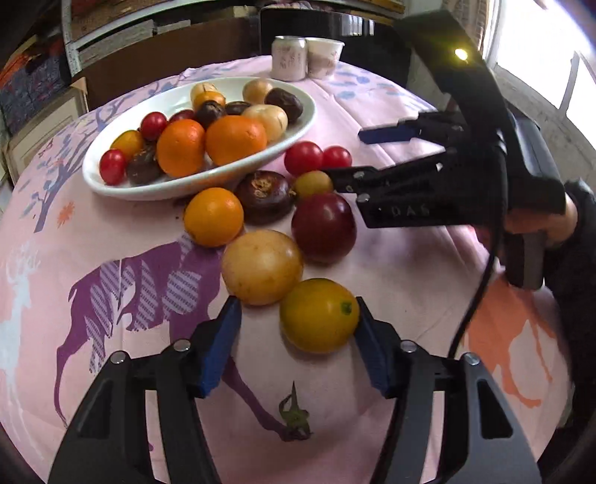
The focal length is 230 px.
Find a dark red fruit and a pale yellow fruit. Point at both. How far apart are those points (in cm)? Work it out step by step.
Dark red fruit: at (323, 227), depth ≈ 11.9 cm
Pale yellow fruit: at (261, 266), depth ≈ 10.9 cm
Difference in the image plane ≈ 3.7 cm
Depth difference = 11.9 - 10.9 = 1.0 cm
Straight-line distance = sqrt(difference in the image plane^2 + depth difference^2) = sqrt(3.7^2 + 1.0^2) = 3.8 cm
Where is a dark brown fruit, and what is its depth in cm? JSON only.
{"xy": [265, 196], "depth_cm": 14.6}
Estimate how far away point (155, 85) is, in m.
0.339
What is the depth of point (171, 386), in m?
0.053
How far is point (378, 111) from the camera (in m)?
0.272
